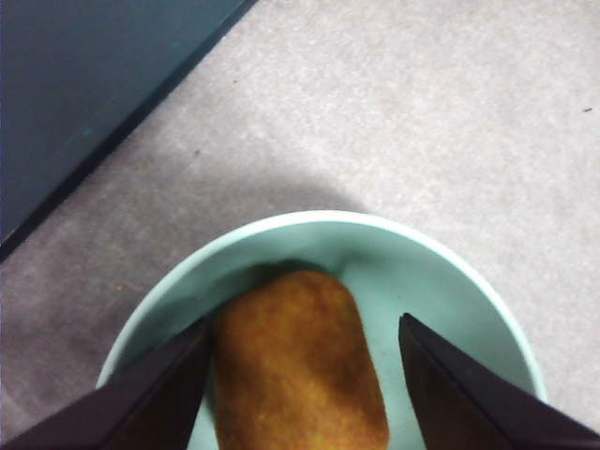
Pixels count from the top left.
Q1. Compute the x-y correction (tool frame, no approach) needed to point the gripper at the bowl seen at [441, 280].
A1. 0.040m right; 0.009m up

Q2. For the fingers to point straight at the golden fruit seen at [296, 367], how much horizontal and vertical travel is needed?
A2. 0.004m left; 0.006m down

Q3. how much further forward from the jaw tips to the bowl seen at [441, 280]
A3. 0.011m

